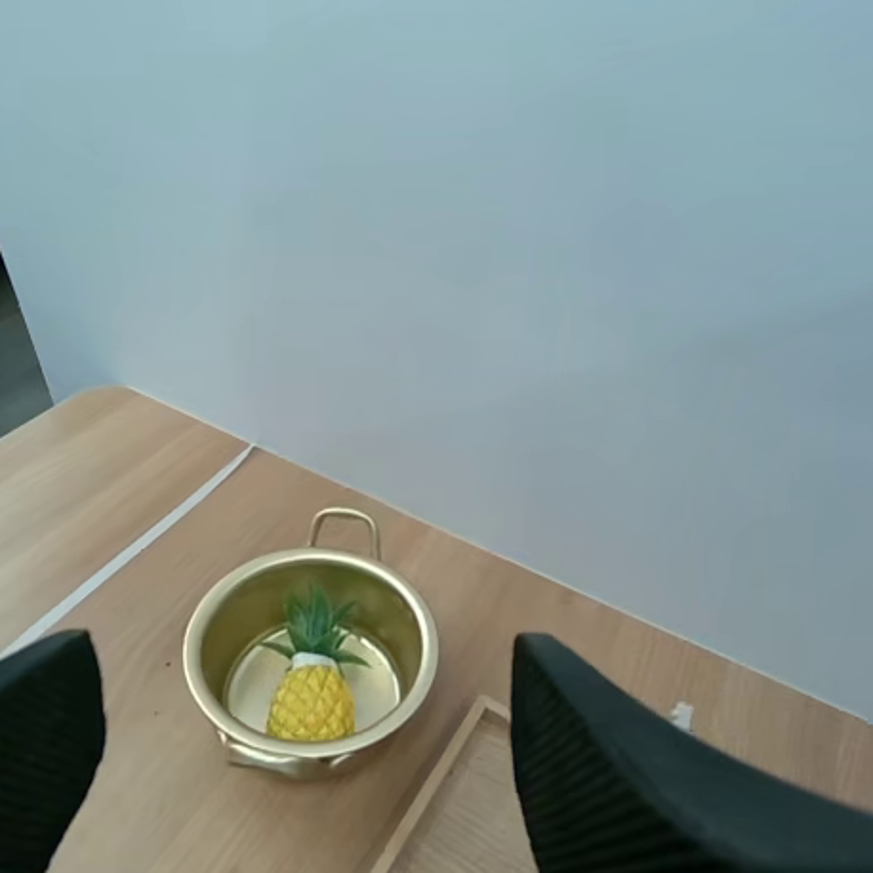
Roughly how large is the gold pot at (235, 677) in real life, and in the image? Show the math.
Physical size ~ 16.2 cm
Opposite edges: (209, 717), (415, 590)
Size in the image = sqrt((415 - 209)**2 + (717 - 590)**2) = 242 px
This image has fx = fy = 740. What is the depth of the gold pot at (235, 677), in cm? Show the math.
Distance from the camera = focal length * physical size / size in the image = 740 * 16.2 / 242 = 49.5 cm
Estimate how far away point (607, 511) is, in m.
0.564
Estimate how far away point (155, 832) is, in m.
0.458
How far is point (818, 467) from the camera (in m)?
0.457
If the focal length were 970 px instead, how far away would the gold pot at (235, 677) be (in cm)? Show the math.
Distance from the camera = focal length * physical size / size in the image = 970 * 16.2 / 242 = 64.9 cm
